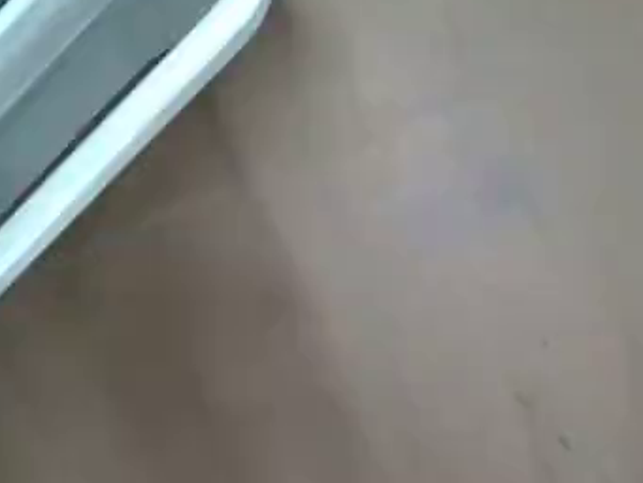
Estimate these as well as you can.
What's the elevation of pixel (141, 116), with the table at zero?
It's 0.256 m up.
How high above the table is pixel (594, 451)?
Its height is 0.000 m.
